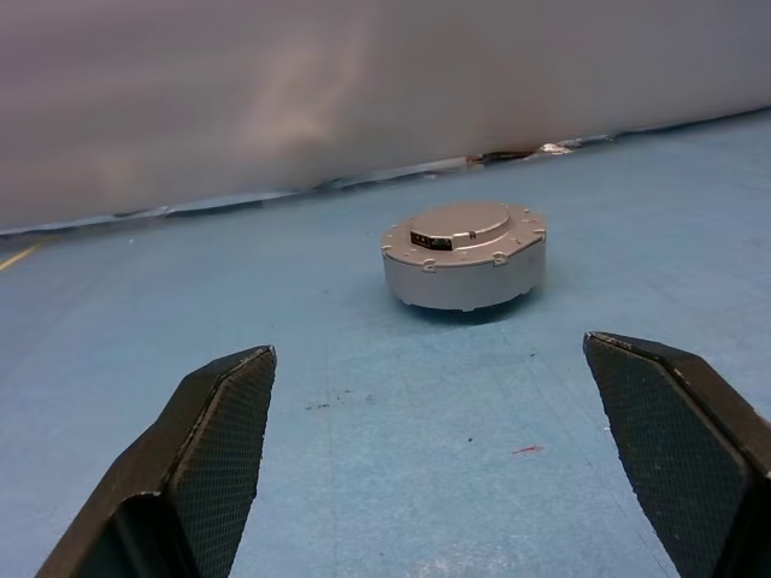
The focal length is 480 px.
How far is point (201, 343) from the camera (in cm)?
26.8
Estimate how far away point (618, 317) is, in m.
0.247
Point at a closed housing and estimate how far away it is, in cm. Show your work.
Pixel: (464, 278)
Endpoints: (382, 256), (545, 256)
Span in pixels = 545 - 382 = 163 px
True span ≈ 9.2 cm
Distance = focal length × true span / span in pixels = 480 × 9.2 / 163 = 27.1 cm
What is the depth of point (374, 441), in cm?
18.8
